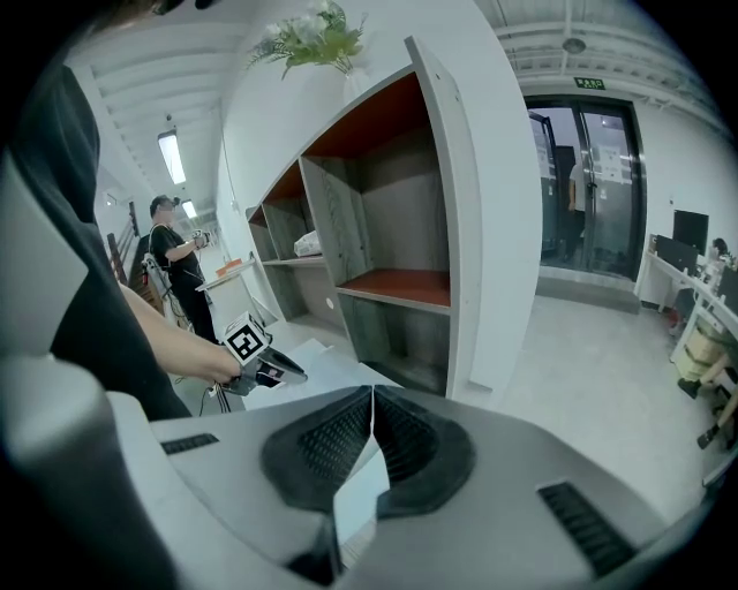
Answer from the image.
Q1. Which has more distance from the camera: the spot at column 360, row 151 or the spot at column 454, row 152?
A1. The spot at column 360, row 151

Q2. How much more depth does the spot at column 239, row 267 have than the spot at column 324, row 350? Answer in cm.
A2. 66.6 cm

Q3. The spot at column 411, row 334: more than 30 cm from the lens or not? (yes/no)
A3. Yes

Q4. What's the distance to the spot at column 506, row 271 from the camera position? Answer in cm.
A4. 23.9 cm

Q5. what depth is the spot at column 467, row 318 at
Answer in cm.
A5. 22.6 cm

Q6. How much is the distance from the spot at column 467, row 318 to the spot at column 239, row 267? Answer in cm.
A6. 164.9 cm

